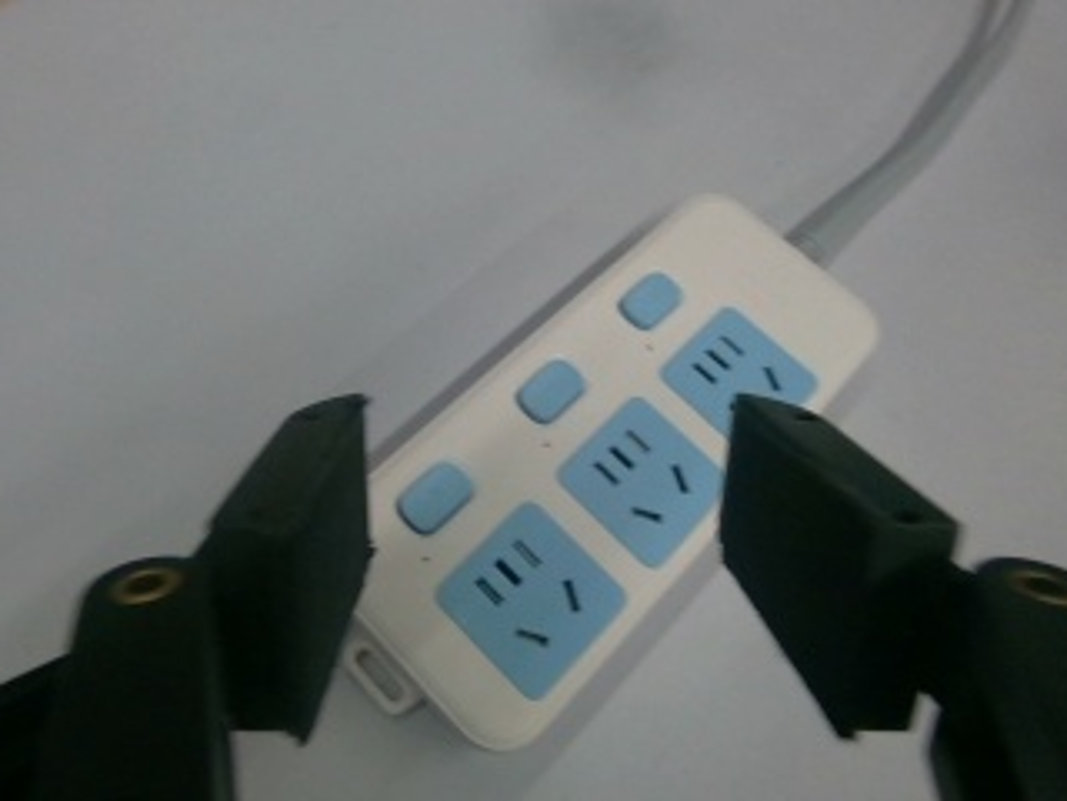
### Please work out how wide the power strip at (545, 495) is. [cm] Just the number.
7.0

### The power strip at (545, 495), length end to end, in cm? Just the number.
17.4

### What's the distance between the blue switch button at (438, 495) and the power strip at (545, 495), in cm? Just the number.
2.7

